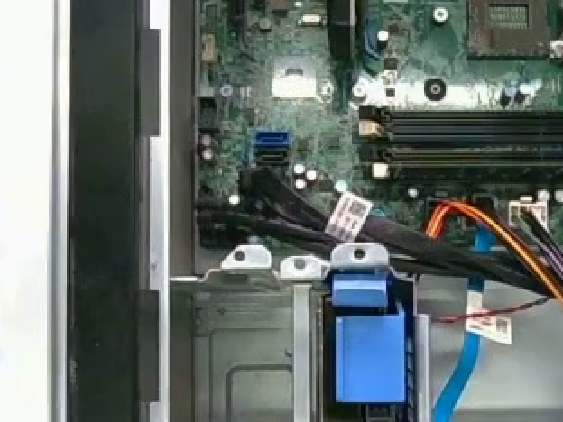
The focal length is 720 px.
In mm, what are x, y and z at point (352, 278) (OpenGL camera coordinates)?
(21, -20, -212)

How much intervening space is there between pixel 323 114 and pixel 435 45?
6.7 cm

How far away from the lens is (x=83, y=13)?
0.701 ft

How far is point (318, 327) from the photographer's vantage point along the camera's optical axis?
8.64 inches

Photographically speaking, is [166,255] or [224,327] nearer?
[166,255]

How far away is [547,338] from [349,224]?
0.145 m

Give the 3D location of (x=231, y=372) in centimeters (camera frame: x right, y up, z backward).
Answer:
(-2.5, -8.2, -36.5)

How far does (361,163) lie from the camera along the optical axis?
0.359 metres

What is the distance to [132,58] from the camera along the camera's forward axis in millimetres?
211

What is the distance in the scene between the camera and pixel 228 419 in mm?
361

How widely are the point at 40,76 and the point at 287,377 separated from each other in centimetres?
20.5

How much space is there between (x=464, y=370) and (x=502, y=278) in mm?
43

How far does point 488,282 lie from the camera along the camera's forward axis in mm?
311

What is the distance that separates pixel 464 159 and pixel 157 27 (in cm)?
18.2

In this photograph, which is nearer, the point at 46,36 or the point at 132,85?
the point at 132,85

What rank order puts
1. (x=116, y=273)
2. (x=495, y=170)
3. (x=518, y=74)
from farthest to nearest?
(x=518, y=74), (x=495, y=170), (x=116, y=273)

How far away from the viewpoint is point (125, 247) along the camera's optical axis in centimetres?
20.4

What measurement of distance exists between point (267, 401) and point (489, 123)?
0.587 feet

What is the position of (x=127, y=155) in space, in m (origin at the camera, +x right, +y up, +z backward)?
(-0.042, 0.015, -0.208)

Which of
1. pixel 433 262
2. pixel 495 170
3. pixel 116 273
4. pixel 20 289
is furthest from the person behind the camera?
pixel 20 289

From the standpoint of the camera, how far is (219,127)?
0.365 metres

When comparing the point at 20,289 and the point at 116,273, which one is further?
the point at 20,289

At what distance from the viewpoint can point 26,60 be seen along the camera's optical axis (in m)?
0.401
